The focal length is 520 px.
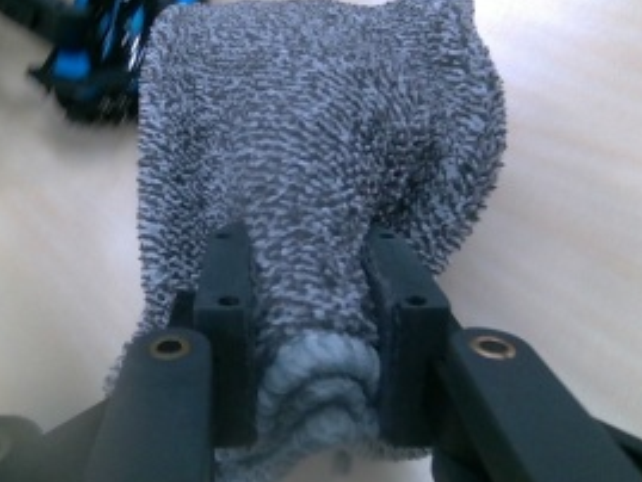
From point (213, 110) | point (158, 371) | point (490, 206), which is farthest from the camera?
point (490, 206)

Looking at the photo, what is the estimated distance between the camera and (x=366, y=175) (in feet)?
0.307

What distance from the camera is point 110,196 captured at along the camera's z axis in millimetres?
196

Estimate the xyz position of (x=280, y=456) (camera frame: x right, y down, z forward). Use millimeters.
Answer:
(-7, 34, 83)

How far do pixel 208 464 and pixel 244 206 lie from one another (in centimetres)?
4.8

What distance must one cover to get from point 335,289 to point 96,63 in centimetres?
17.5

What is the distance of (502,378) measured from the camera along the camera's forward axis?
6.4 centimetres

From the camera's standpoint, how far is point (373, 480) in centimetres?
13.4

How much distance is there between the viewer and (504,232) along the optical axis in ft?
0.578

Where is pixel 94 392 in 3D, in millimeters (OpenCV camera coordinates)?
(-68, 46, 150)

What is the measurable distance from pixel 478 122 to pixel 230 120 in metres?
0.047

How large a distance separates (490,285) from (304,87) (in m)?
0.098

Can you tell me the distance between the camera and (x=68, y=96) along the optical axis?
0.644ft

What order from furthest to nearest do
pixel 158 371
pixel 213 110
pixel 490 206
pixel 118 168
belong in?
pixel 118 168 → pixel 490 206 → pixel 213 110 → pixel 158 371

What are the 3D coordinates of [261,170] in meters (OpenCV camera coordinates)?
(-0.011, -0.012, 0.089)

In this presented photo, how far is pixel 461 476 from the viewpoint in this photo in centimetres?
6.9

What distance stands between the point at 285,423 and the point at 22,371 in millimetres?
118

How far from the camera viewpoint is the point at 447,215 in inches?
4.07

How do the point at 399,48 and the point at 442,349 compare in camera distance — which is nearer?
the point at 442,349

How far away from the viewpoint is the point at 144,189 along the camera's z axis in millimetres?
95

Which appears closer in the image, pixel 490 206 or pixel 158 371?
pixel 158 371

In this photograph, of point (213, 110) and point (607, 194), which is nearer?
point (213, 110)

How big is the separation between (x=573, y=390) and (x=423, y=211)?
0.254 ft
